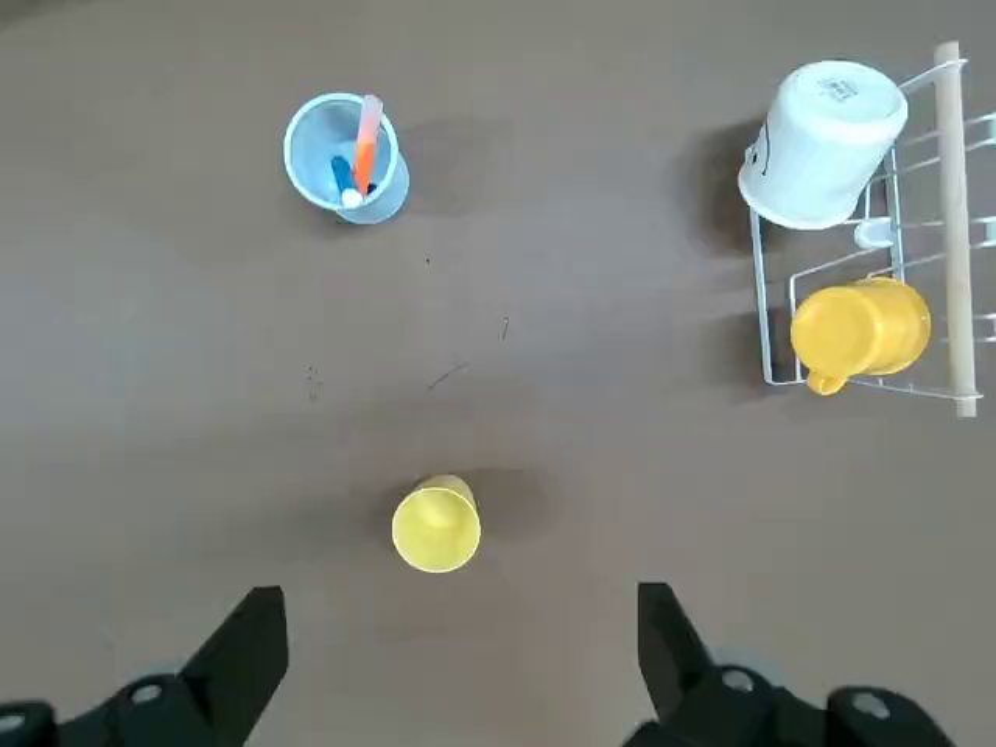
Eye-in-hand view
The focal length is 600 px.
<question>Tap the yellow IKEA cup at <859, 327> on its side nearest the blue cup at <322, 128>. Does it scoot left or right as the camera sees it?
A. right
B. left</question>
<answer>A</answer>
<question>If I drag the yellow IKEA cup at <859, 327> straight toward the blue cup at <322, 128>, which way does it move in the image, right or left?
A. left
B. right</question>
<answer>A</answer>
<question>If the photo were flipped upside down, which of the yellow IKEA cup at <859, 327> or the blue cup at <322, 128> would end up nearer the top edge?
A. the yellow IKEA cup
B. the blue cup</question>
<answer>A</answer>
